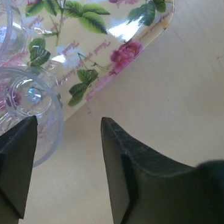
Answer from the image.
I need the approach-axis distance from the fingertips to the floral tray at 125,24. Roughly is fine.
85 mm
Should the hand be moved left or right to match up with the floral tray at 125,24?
right
